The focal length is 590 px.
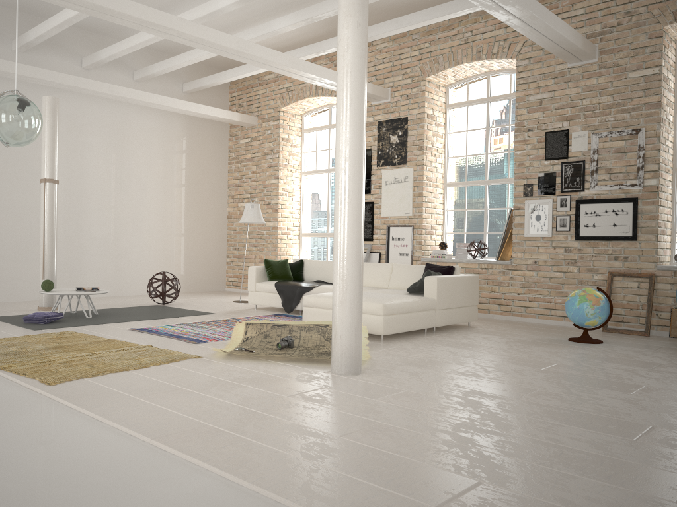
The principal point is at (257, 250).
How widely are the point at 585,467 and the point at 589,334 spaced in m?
5.03

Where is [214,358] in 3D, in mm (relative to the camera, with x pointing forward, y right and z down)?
(5173, -375, 952)

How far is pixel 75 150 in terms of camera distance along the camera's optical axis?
34.1ft

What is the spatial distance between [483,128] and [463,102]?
22.2 inches

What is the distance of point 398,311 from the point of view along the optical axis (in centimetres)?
637

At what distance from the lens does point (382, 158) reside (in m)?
9.97

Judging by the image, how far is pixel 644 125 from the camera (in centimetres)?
724

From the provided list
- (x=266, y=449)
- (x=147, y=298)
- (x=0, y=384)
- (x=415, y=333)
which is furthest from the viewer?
(x=147, y=298)

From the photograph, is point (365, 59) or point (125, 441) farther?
point (365, 59)

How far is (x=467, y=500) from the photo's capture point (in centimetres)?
235

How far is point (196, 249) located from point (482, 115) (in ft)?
19.9

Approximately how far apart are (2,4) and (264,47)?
4.61 m

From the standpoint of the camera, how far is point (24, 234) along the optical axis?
980cm

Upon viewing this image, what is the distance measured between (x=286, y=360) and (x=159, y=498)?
287 centimetres

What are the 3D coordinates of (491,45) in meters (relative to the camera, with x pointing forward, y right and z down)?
(8.62, 3.43, -3.00)

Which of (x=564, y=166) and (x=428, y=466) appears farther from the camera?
(x=564, y=166)

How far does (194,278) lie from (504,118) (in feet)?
21.6

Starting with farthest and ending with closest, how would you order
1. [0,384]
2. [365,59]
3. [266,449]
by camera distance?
[365,59], [0,384], [266,449]

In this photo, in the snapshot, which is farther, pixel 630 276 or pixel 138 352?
pixel 630 276

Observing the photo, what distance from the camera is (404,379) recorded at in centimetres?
450

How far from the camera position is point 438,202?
32.0ft

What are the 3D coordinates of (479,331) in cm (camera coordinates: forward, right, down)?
(723, 273, 99)

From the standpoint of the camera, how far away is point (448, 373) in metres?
4.76
